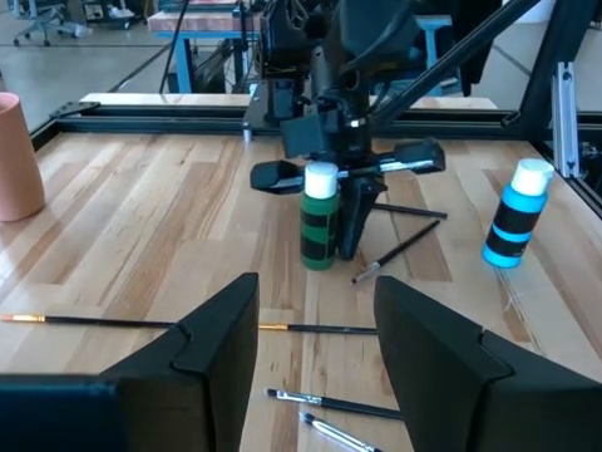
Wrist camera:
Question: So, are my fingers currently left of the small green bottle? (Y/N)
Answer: Y

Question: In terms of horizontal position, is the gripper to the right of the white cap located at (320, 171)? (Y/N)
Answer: N

